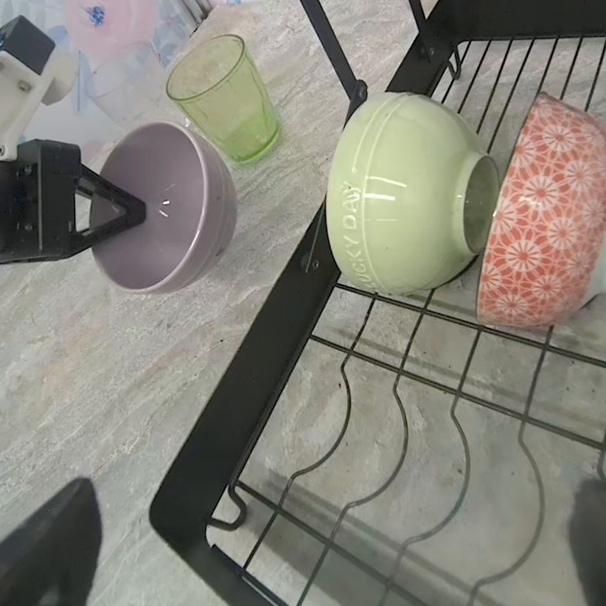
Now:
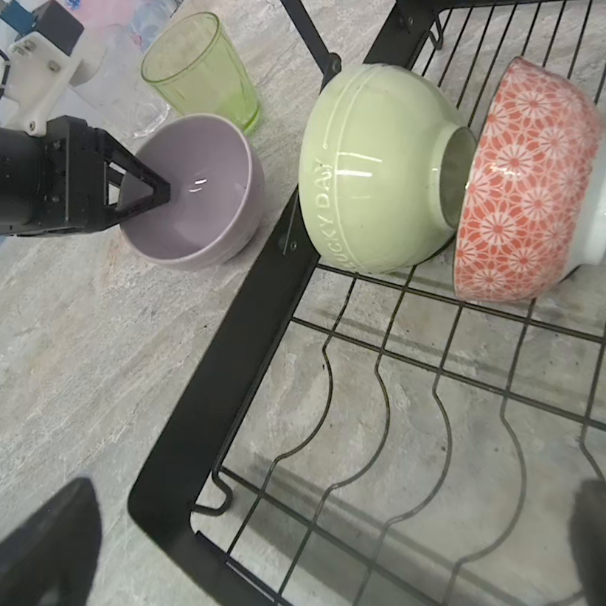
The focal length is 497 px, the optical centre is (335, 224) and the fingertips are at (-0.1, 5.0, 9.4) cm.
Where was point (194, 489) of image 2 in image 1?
[211, 503]
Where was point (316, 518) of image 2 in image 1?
[333, 536]
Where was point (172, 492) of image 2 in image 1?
[190, 505]
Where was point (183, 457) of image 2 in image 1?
[202, 470]
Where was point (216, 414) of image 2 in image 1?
[235, 428]
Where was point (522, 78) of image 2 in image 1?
[548, 112]
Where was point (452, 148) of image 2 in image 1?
[475, 176]
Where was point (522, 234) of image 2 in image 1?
[547, 262]
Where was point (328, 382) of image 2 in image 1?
[346, 400]
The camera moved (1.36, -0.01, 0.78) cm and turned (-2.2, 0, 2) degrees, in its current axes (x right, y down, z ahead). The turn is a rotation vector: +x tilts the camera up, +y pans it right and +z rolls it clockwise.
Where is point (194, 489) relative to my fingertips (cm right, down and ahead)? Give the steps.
Same point in image 1: (211, 503)
Lens distortion: small
With the camera's turn undone = (211, 503) rotated by (2.2, 0, -2) degrees = (223, 482)
Disparity in x = 223 - 194 = 29 px
Pixels from centre = 223 - 335 = -112 px
Depth = (focal length * move right - pixels from centre * move ahead) / disparity = (497 * 1.36 - (-112) * 0.78) / 29 = (675.92 - (-87.36)) / 29 = 763.28 / 29 = 26.3 cm
Right of the camera ≈ -7.4 cm
Down from the camera ≈ 13.2 cm
Offset = (right, down, depth) - fingertips = (-7.4, 13.2, 26.3) - (-0.1, 5.0, 9.4) = (-7.3, 8.2, 16.9) cm
Would the fingertips close on that exact spot? no
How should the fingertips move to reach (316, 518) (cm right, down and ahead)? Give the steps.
Same point in image 1: (333, 536)
Lens distortion: small
With the camera's turn undone = (333, 536) rotated by (2.2, 0, -2) degrees = (343, 510)
Disparity in x = 343 - 316 = 27 px
Pixels from centre = 343 - 335 = 8 px
Depth = (focal length * move right - pixels from centre * move ahead) / disparity = (497 * 1.36 - 8 * 0.78) / 27 = (675.92 - 6.24) / 27 = 669.68 / 27 = 24.8 cm
Right of the camera ≈ -0.9 cm
Down from the camera ≈ 13.8 cm
Offset = (right, down, depth) - fingertips = (-0.9, 13.8, 24.8) - (-0.1, 5.0, 9.4) = (-0.8, 8.8, 15.4) cm
Would the fingertips close on that exact spot? no
